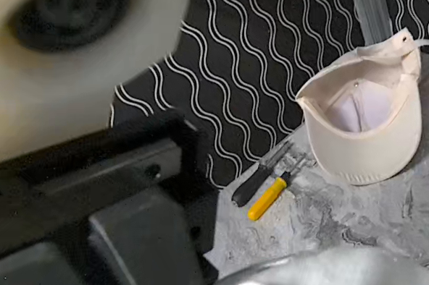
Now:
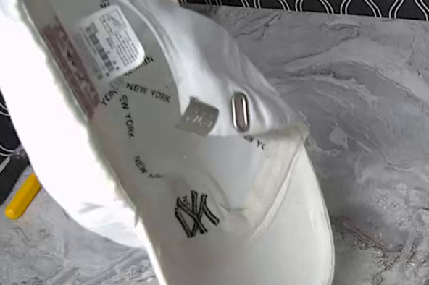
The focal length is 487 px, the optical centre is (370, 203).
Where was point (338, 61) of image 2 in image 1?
out of view
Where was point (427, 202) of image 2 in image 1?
out of view
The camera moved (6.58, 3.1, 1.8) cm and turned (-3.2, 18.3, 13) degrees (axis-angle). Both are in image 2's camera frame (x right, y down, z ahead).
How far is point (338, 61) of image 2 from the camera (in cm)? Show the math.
In image 1: out of view, so can't triangulate
Depth ≈ 66.8 cm
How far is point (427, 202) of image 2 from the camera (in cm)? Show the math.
In image 1: out of view, so can't triangulate
Depth ≈ 49.7 cm
